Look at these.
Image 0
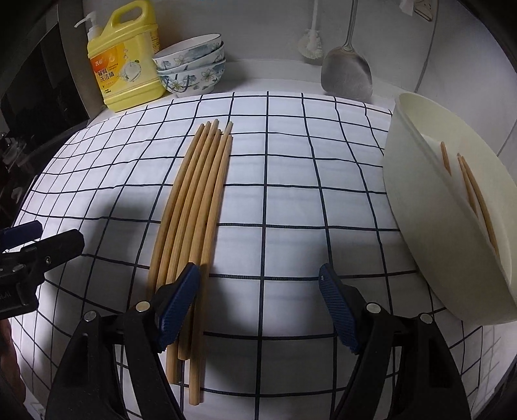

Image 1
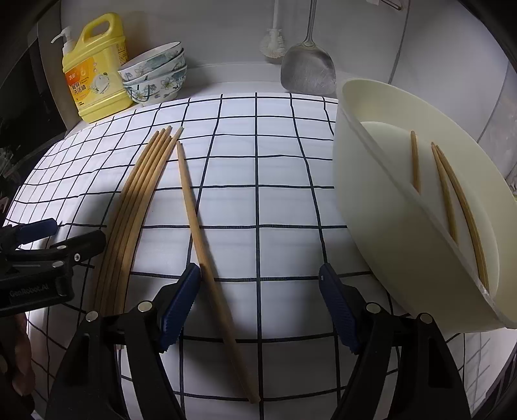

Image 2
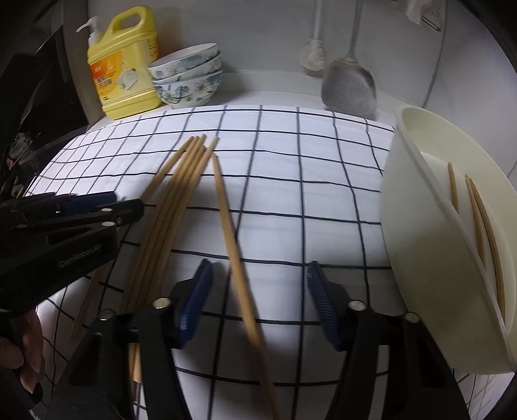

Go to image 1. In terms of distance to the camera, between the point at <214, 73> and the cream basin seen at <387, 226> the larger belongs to the point at <214, 73>.
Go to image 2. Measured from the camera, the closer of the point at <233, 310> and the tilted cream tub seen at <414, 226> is the tilted cream tub seen at <414, 226>.
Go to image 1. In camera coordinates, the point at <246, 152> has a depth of 18.8 cm.
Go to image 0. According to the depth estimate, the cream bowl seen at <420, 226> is 10.5 cm from the camera.
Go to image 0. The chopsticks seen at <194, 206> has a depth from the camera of 15.1 cm.
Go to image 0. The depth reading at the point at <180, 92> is 25.1 cm.
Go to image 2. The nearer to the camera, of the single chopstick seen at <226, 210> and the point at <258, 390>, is the point at <258, 390>.
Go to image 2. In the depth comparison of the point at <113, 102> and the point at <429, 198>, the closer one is the point at <429, 198>.
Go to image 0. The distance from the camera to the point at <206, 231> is 14.0 cm.
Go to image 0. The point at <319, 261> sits 13.1 cm from the camera.
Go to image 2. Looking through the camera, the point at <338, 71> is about 21.5 cm away.
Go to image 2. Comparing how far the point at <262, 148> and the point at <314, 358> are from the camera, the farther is the point at <262, 148>.
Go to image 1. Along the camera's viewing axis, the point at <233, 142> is 19.6 cm out.
